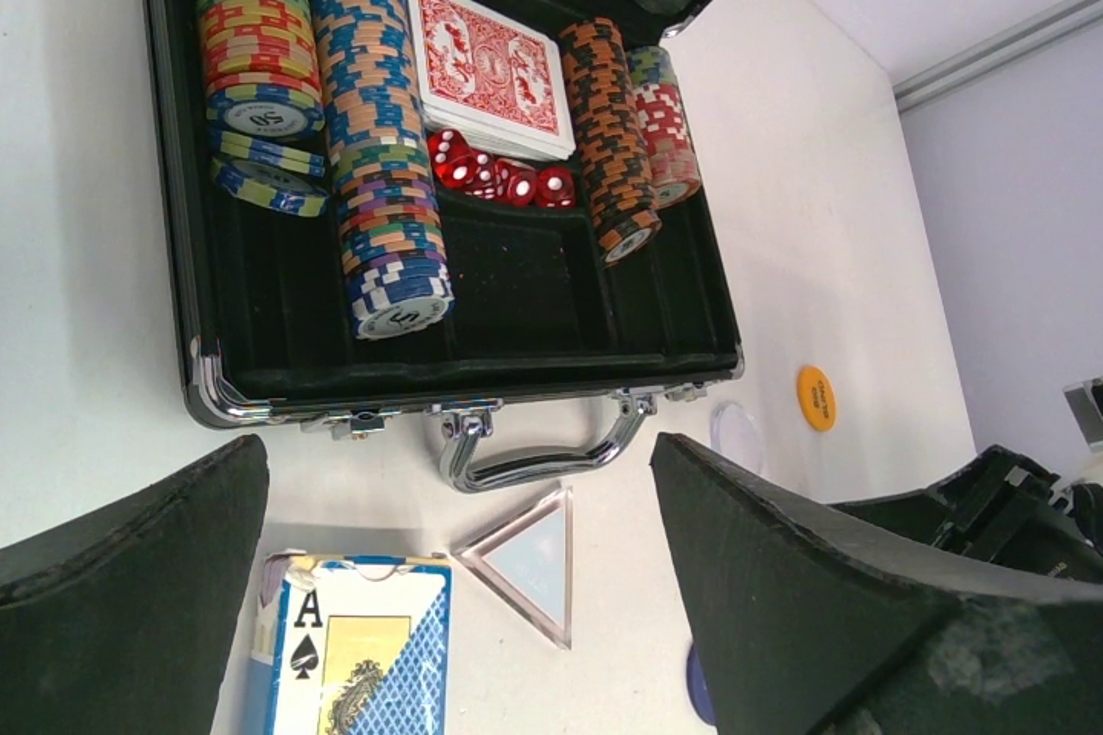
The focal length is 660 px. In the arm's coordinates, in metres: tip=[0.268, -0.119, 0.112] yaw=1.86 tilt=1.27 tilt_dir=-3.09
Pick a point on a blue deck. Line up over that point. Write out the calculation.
Blue deck: pixel (351, 650)
Where the gripper would land: (277, 496)
Gap right in the image ≈ 0.020 m
Gap up in the image ≈ -0.050 m
Image right, in the arm's axes = (cos(yaw), sin(yaw)) = (cos(1.86), sin(1.86)) = (-0.285, 0.958)
Image up, in the arm's axes = (-sin(yaw), cos(yaw)) = (-0.958, -0.285)
Move = gap right × image right + gap up × image up = 0.020 × (-0.285, 0.958) + (-0.050) × (-0.958, -0.285) = (0.042, 0.033) m
Target = tip + move = (0.268, -0.119) + (0.042, 0.033) = (0.310, -0.086) m
Length of the move = √(0.042² + 0.033²) = 0.053 m
Lined up to begin with (within 0.02 m)? 0.053 ≥ 0.02, so no
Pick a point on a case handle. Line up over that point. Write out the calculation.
Case handle: pixel (535, 458)
Where the gripper would land: (277, 496)
Gap right in the image ≈ 0.118 m
Gap up in the image ≈ 0.025 m
Image right, in the arm's axes = (cos(yaw), sin(yaw)) = (cos(1.86), sin(1.86)) = (-0.285, 0.958)
Image up, in the arm's axes = (-sin(yaw), cos(yaw)) = (-0.958, -0.285)
Move = gap right × image right + gap up × image up = 0.118 × (-0.285, 0.958) + 0.025 × (-0.958, -0.285) = (-0.058, 0.106) m
Target = tip + move = (0.268, -0.119) + (-0.058, 0.106) = (0.210, -0.013) m
Length of the move = √((-0.058)² + 0.106²) = 0.121 m
Lined up to begin with (within 0.02 m)? 0.121 ≥ 0.02, so no
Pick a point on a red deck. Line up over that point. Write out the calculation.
Red deck: pixel (489, 71)
Where the gripper would land: (277, 496)
Gap right in the image ≈ 0.069 m
Gap up in the image ≈ 0.196 m
Image right, in the arm's axes = (cos(yaw), sin(yaw)) = (cos(1.86), sin(1.86)) = (-0.285, 0.958)
Image up, in the arm's axes = (-sin(yaw), cos(yaw)) = (-0.958, -0.285)
Move = gap right × image right + gap up × image up = 0.069 × (-0.285, 0.958) + 0.196 × (-0.958, -0.285) = (-0.207, 0.010) m
Target = tip + move = (0.268, -0.119) + (-0.207, 0.010) = (0.061, -0.109) m
Length of the move = √((-0.207)² + 0.010²) = 0.207 m
Lined up to begin with (within 0.02 m)? 0.207 ≥ 0.02, so no
